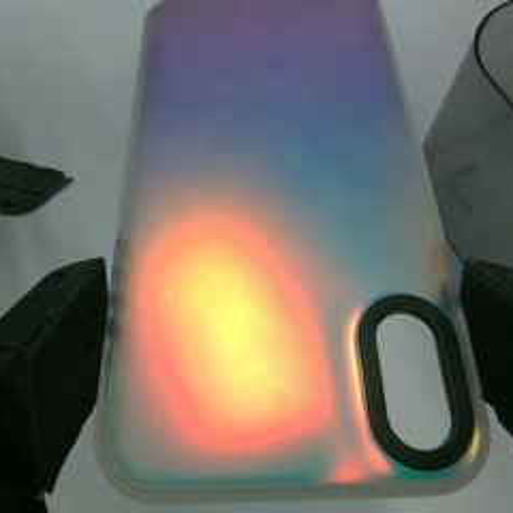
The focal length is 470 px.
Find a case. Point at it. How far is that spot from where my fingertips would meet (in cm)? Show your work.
Where the fingertips would meet: at (277, 283), depth ≈ 11.2 cm
Case: at (270, 204), depth ≈ 9.5 cm
Ahead = object depth − fingertip depth = 9.5 − 11.2 = -1.7 cm
Right of the fingertips ≈ -0.3 cm
Down from the fingertips ≈ -1.7 cm
Distance = √(ahead² + right² + down²) = √((-1.7)² + (-0.3)² + (-1.7)²) = 2.4 cm
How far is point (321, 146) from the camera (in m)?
0.103
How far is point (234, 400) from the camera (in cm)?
7.6
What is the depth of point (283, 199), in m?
0.095
